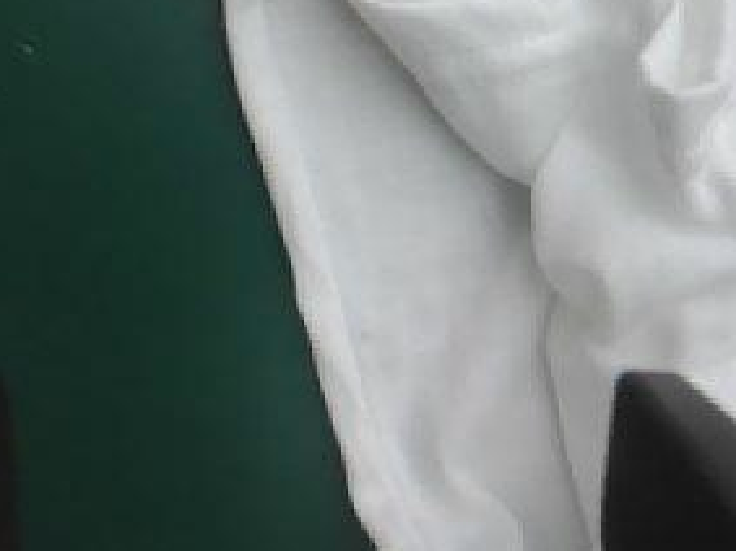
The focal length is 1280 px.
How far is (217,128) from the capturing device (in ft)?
0.825

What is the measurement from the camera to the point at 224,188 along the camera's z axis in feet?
0.833

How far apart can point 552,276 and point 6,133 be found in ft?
0.360

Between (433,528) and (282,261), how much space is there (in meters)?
0.062

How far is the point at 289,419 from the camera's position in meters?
0.263

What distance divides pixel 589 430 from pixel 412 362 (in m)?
0.038

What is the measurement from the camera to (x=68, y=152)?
24.9cm

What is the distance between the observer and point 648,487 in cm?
11.0

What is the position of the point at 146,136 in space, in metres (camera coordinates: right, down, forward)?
(-0.044, -0.027, 0.250)

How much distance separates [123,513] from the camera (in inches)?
10.35

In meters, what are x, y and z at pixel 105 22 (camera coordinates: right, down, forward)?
(-0.051, -0.049, 0.246)

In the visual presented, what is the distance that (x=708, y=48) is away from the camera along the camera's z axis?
0.749 feet

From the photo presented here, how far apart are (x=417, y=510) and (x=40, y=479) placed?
7.5 cm

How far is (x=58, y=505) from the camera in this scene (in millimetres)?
261

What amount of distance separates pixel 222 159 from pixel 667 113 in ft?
0.281

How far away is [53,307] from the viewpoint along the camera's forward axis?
254mm

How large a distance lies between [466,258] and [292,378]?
0.139ft

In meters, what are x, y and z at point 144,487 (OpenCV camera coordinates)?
(-0.045, 0.042, 0.262)
